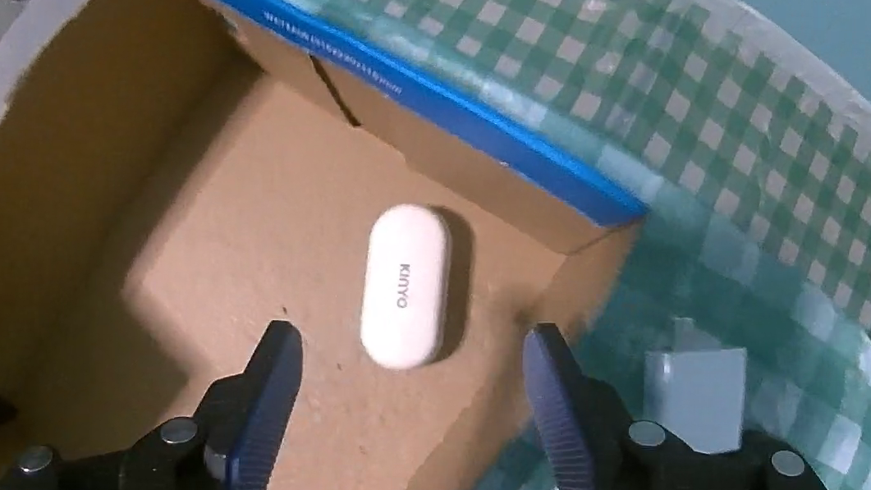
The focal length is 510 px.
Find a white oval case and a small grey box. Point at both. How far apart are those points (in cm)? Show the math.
White oval case: pixel (405, 297), depth ≈ 20.9 cm
Small grey box: pixel (695, 396), depth ≈ 18.8 cm
Offset across the image ≈ 13.7 cm
Depth offset = 20.9 − 18.8 = 2.1 cm
Distance = √(offset across the image² + depth offset²) = √(13.7² + 2.1²) = 13.9 cm
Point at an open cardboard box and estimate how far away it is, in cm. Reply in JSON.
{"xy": [47, 170], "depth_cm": 19.5}
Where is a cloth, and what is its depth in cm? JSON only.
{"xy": [720, 71], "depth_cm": 56.2}
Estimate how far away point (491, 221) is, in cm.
24.1
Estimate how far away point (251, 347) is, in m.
0.241
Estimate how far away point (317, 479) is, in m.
0.225
